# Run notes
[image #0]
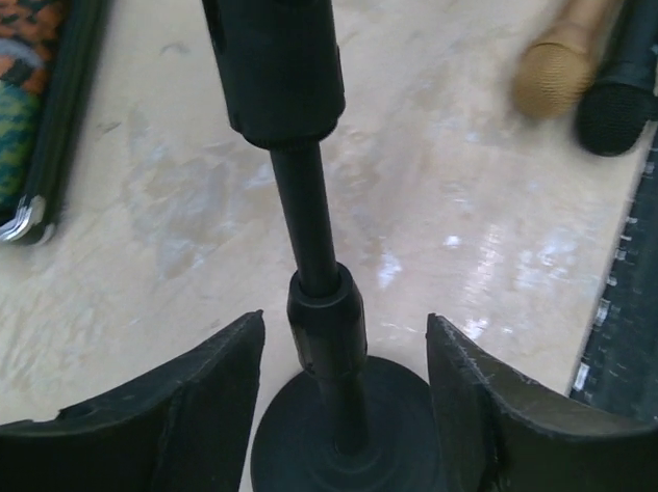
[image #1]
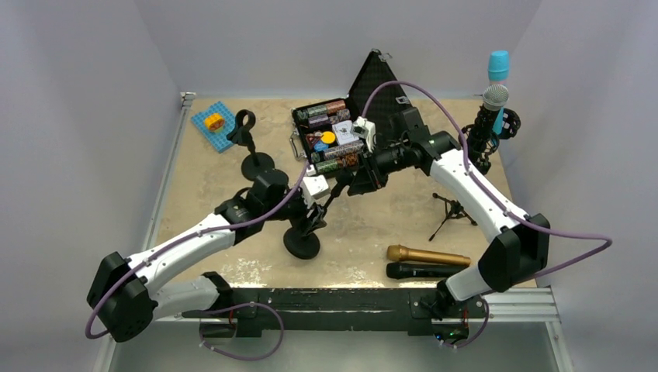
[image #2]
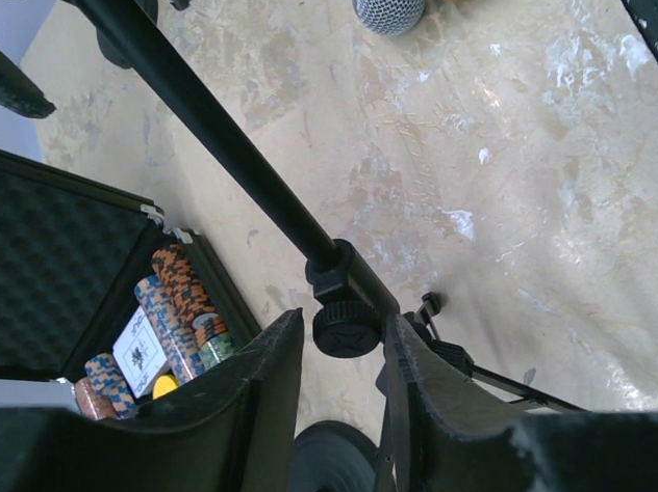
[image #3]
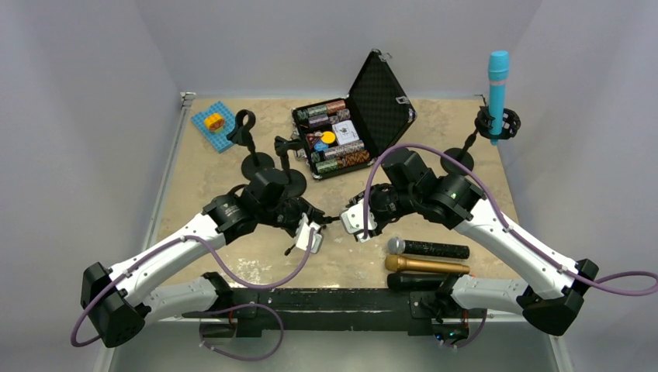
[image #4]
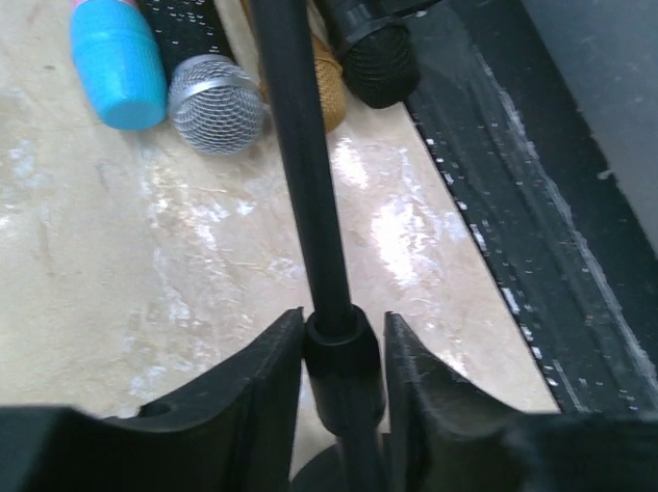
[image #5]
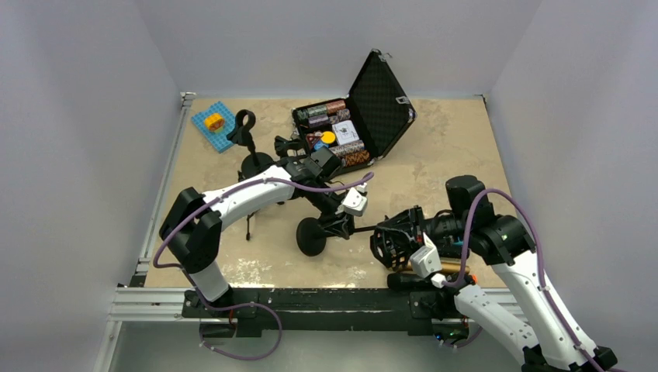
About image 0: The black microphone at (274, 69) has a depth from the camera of 8 cm.
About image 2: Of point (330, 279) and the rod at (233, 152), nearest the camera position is the rod at (233, 152).
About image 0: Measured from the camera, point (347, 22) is 32 cm away.
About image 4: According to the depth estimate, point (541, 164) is 29 cm from the camera.
